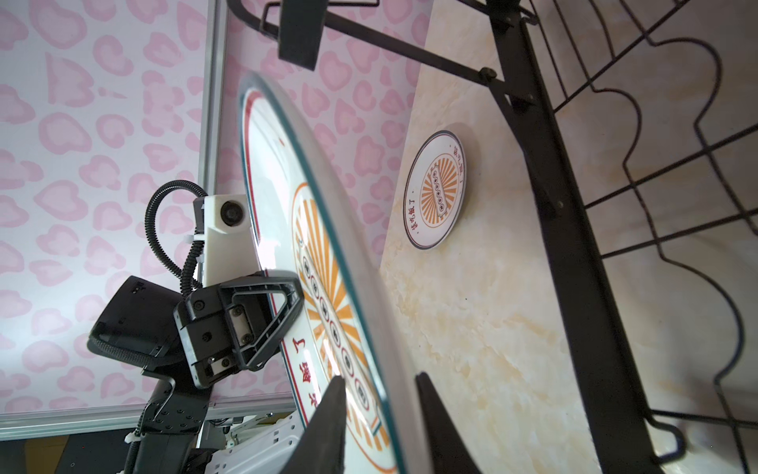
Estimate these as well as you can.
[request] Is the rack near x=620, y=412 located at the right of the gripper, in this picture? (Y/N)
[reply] Y
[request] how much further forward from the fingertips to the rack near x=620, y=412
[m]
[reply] About 0.034 meters.
